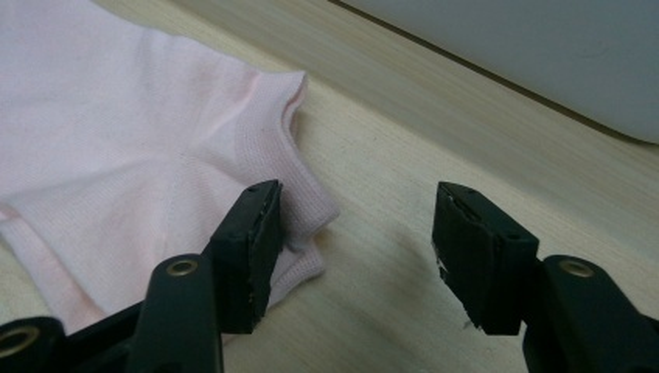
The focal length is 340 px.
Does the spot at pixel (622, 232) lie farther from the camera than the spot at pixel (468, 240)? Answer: yes
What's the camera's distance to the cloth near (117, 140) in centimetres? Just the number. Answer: 10.7
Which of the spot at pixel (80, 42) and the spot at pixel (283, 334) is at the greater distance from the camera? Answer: spot at pixel (80, 42)
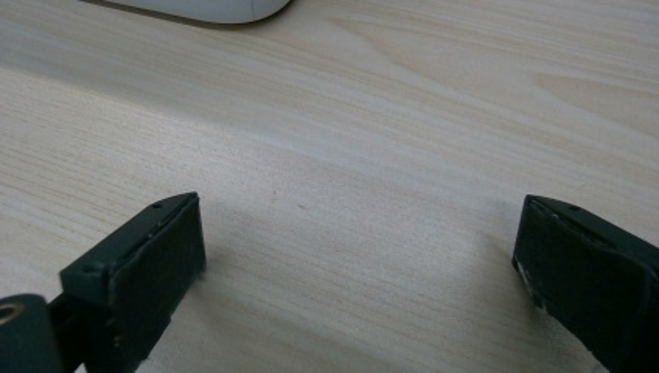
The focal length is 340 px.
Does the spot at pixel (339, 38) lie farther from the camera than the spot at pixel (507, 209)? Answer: yes
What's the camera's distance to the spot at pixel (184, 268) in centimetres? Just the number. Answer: 7.3
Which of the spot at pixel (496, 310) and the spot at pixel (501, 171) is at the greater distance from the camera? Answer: spot at pixel (501, 171)
